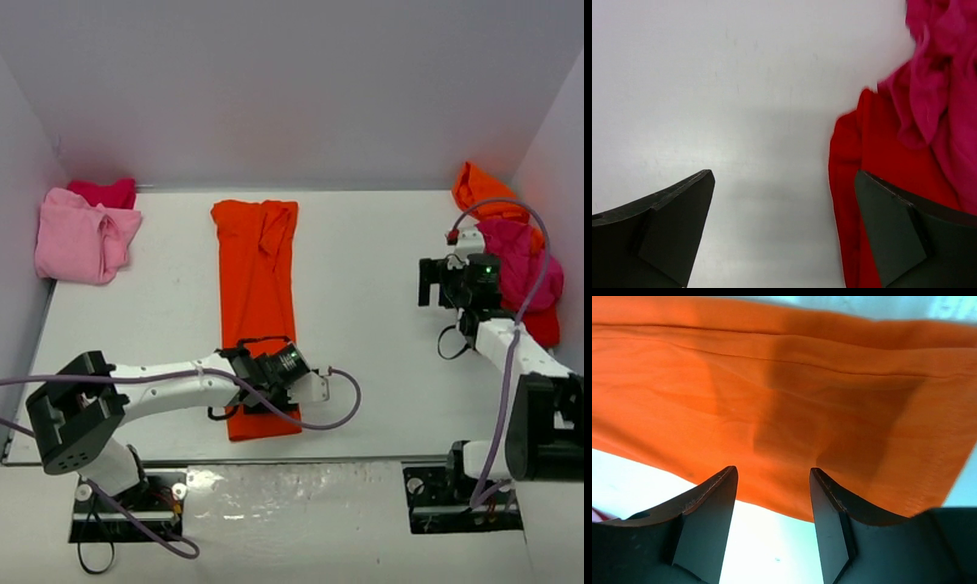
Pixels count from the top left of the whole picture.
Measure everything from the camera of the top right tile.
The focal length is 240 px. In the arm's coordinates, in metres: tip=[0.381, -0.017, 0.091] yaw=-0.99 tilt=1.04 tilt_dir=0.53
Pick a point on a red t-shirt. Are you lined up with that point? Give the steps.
Red t-shirt: pixel (899, 150)
Going straight down, the gripper lands at: (777, 179)
Offset right in the picture ≈ 0.112 m
Offset up in the picture ≈ 0.026 m
Picture right, in the arm's axes = (cos(yaw), sin(yaw)) = (cos(-0.99), sin(-0.99)) = (0.549, -0.836)
Picture up, in the arm's axes = (-sin(yaw), cos(yaw)) = (0.836, 0.549)
Move = offset right × picture right + offset up × picture up = 0.112 × (0.549, -0.836) + 0.026 × (0.836, 0.549) = (0.083, -0.079) m
Target = tip + move = (0.381, -0.017) + (0.083, -0.079) = (0.464, -0.096) m
Length of the move = √(0.083² + (-0.079)²) = 0.115 m
Lined up (within 0.02 m)? 0.115 ≥ 0.02, so no
